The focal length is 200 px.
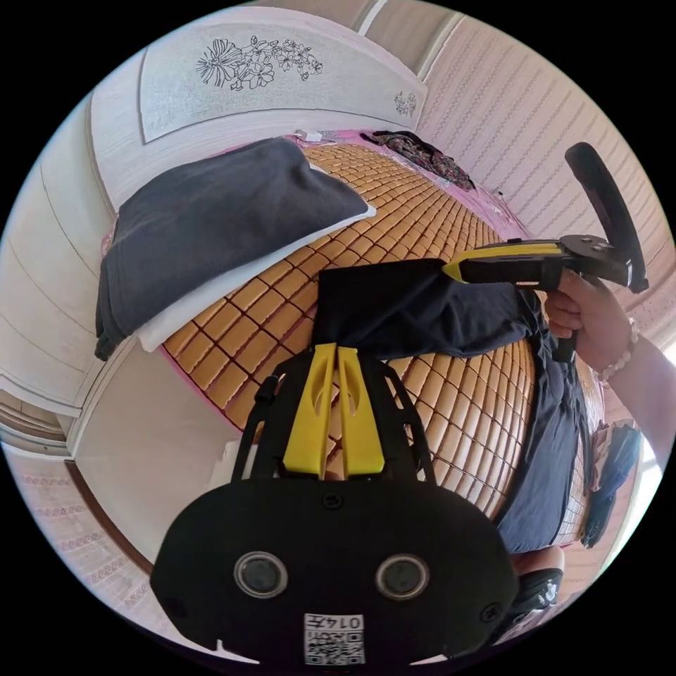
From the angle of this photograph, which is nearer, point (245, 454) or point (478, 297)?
point (245, 454)

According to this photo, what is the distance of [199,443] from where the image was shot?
0.133 metres

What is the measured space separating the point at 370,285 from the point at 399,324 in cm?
5.3

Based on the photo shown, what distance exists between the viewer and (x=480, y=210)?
0.589 metres

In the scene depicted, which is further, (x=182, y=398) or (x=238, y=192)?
(x=238, y=192)

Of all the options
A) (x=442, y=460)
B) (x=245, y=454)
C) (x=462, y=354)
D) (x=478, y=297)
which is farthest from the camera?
(x=478, y=297)

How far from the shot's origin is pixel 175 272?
0.135 meters

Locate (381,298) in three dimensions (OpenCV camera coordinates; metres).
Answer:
(0.041, -0.048, 0.204)

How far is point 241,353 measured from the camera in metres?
0.168

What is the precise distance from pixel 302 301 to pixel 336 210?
0.119m

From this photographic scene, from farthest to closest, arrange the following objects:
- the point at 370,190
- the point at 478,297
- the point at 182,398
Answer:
the point at 370,190
the point at 478,297
the point at 182,398

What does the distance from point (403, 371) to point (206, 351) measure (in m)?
0.195

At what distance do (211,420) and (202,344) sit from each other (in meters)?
0.071

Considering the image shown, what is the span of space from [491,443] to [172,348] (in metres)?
0.381

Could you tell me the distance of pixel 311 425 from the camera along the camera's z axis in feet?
0.238

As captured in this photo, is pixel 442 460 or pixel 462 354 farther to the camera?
pixel 462 354

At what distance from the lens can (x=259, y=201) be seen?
0.582 ft

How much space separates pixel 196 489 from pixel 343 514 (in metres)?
0.169

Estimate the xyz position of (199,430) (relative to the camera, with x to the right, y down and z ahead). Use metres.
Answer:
(-0.124, 0.076, 0.137)

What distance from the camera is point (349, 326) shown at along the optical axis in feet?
0.627

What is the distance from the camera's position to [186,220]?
0.148 meters

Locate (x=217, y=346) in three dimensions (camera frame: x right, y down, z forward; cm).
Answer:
(-11.7, 0.2, 16.4)

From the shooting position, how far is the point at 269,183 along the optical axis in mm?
191
